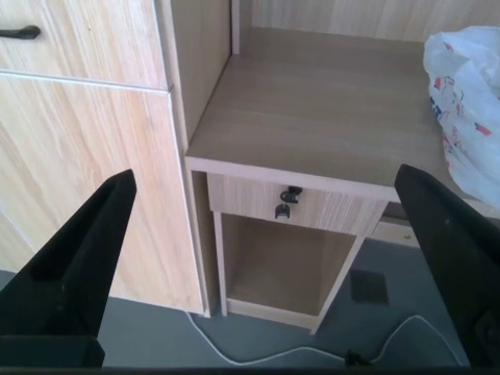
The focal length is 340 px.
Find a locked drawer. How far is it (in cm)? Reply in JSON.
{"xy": [330, 211], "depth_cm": 56.6}
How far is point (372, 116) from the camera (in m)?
0.586
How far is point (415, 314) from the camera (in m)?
1.052
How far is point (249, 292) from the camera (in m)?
0.990
